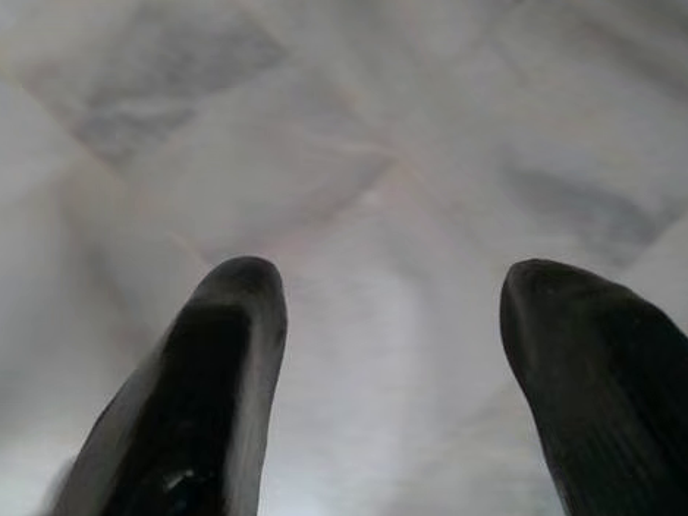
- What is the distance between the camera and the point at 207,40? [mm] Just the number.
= 693
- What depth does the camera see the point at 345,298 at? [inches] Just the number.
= 27
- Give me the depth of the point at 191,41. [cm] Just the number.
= 69
